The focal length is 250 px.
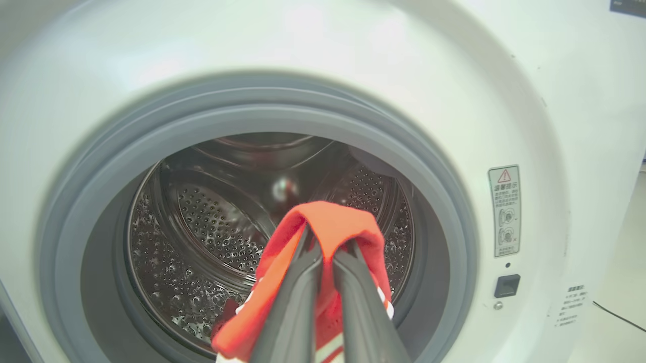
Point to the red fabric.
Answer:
(333, 220)

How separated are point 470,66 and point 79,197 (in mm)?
224

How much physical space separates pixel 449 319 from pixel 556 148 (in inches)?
5.57

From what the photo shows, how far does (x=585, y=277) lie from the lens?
184mm

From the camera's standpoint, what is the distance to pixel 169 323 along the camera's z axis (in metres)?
0.248

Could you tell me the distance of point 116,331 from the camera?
0.605ft

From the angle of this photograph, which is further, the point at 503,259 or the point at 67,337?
the point at 503,259

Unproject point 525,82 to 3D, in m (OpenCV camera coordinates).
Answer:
(0.115, -0.065, 0.136)

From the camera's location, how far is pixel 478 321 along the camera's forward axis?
196mm

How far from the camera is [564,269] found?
0.182m

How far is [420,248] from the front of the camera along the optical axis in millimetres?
212

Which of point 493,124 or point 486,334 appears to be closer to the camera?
point 493,124

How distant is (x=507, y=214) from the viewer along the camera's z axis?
6.57 inches

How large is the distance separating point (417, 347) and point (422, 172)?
0.157 metres

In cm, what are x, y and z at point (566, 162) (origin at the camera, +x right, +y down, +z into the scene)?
(15.8, -2.2, 15.4)

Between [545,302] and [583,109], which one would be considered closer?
[583,109]

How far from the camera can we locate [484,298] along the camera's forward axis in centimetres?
18.8

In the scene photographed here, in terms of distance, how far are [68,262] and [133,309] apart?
103mm
